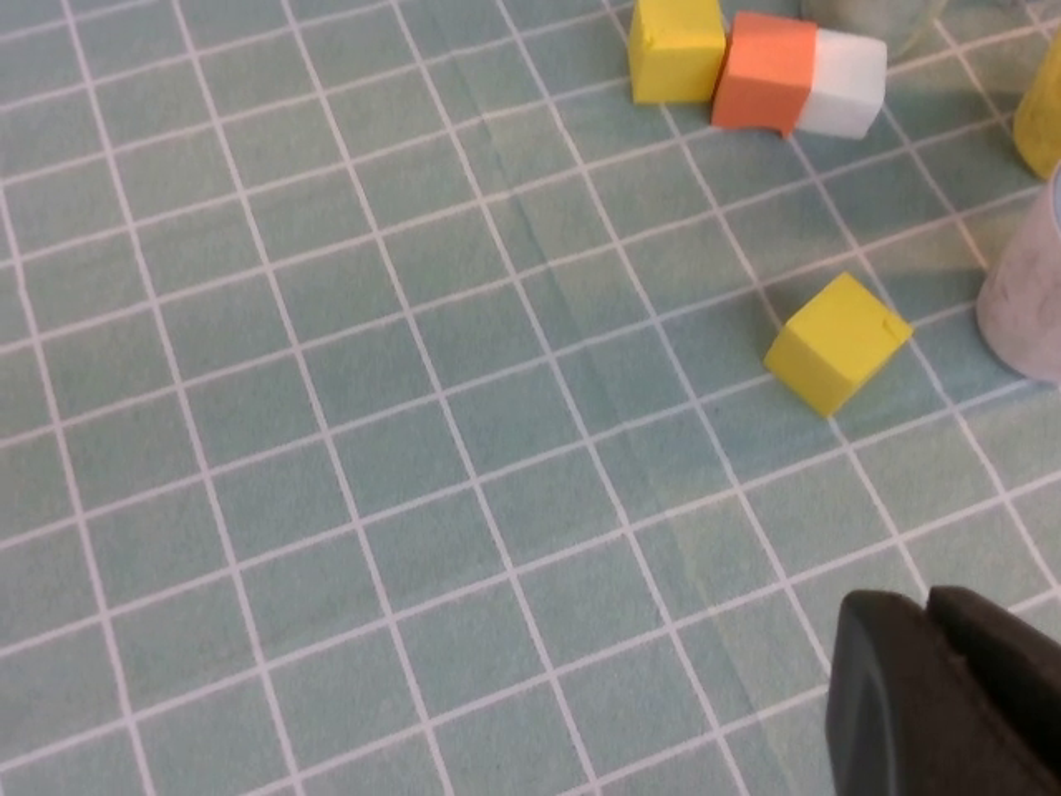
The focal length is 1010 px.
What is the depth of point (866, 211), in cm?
44.5
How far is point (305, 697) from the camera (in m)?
0.361
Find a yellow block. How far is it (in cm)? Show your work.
Position in the image: (846, 335)
Edges: (794, 390), (876, 298)
Apparent span = sqrt((876 - 794)**2 + (390 - 298)**2) = 123 px
Physical span ~ 4.6 cm
Depth = focal length * physical span / apparent span = 1010 * 4.6 / 123 = 37.8 cm
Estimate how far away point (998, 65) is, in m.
0.483
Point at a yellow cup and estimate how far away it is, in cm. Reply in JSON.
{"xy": [1036, 123], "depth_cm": 44.1}
